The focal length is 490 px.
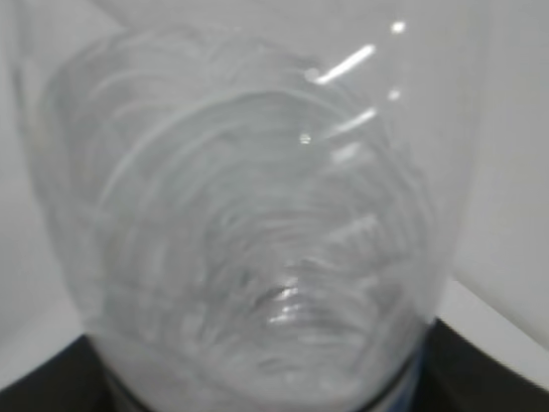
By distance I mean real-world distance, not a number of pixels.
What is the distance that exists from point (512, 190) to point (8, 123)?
43.5 centimetres

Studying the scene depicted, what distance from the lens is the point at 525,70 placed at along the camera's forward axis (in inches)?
14.95

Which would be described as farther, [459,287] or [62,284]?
[459,287]

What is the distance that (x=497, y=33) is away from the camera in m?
0.375

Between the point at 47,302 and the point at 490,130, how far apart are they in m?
0.368

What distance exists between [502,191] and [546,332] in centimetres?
15.9

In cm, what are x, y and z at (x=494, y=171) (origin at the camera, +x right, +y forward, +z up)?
(19.4, 43.3, 3.1)

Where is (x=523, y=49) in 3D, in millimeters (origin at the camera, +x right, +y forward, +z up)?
(190, 372, 120)

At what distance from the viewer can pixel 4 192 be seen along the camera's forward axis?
1.182 ft

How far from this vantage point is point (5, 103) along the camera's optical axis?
0.416 metres

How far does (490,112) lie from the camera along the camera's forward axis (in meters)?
0.408

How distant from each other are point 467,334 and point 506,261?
3.09 inches

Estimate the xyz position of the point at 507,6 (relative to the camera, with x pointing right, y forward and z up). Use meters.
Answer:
(0.174, 0.362, 0.149)

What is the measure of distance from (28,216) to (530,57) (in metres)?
0.395

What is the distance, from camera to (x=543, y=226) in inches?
17.24

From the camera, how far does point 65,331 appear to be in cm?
31.5

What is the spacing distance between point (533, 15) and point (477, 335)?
0.943ft

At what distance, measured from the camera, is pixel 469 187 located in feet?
1.455

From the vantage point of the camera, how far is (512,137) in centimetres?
41.1

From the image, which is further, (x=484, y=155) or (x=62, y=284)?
(x=484, y=155)
